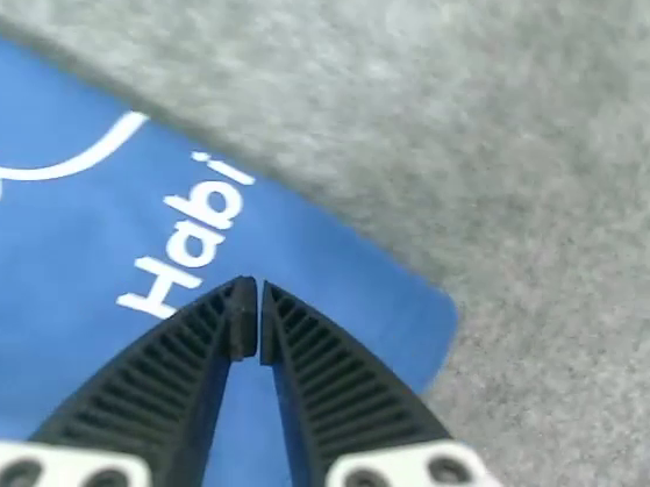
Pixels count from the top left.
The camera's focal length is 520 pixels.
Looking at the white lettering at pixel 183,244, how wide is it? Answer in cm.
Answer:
1.5 cm
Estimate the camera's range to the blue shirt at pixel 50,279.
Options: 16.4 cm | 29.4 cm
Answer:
16.4 cm
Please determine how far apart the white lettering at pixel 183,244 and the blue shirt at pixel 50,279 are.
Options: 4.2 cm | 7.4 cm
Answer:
4.2 cm
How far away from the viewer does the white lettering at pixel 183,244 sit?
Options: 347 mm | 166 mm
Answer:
166 mm
